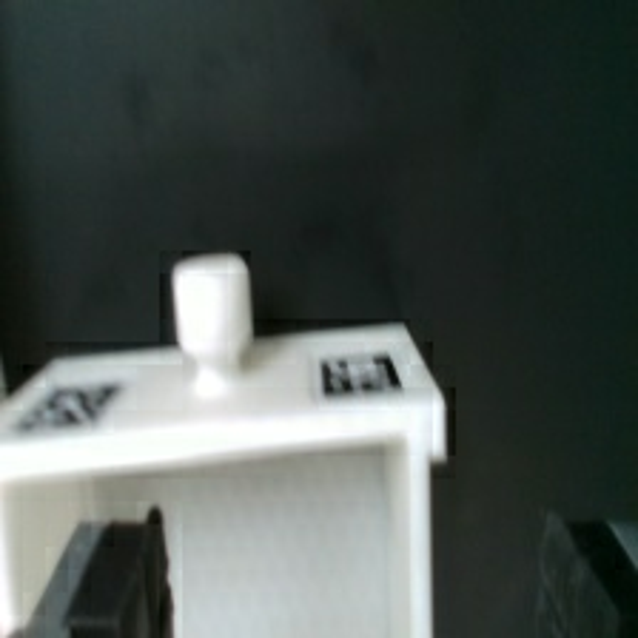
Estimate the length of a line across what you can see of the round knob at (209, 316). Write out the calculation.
Physical span ≈ 1.8 cm
Endpoints: (178, 318), (249, 314)
Span in the image = √((249 − 178)² + (318 − 314)²) = 71 px
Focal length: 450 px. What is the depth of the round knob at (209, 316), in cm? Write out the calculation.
Depth = focal length × physical span ÷ span in the image = 450 × 1.8 ÷ 71 = 11.4 cm
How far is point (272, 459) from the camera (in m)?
0.153
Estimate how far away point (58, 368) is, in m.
0.138
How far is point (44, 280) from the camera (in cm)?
14.0
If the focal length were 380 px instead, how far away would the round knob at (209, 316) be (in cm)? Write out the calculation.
Depth = focal length × physical span ÷ span in the image = 380 × 1.8 ÷ 71 = 9.6 cm
